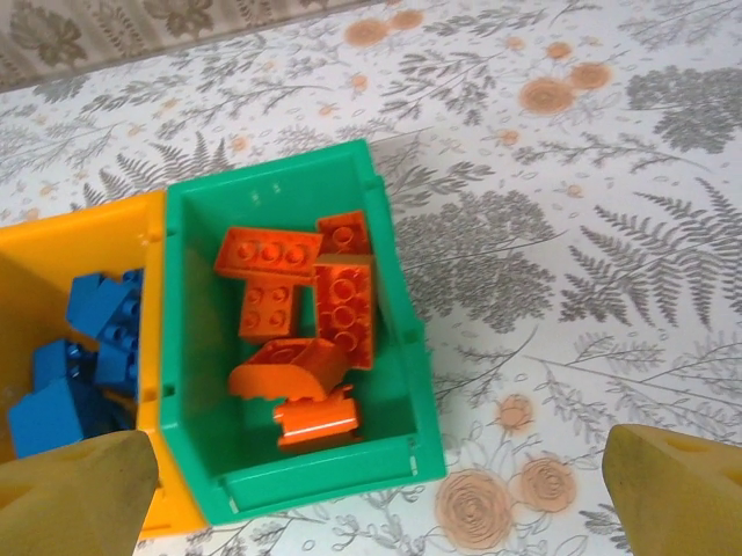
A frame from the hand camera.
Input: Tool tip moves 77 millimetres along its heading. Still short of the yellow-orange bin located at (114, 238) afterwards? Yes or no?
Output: yes
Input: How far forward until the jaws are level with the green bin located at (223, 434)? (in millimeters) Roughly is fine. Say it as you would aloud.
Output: one hundred nine millimetres
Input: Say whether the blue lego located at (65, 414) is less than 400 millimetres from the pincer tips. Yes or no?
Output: yes
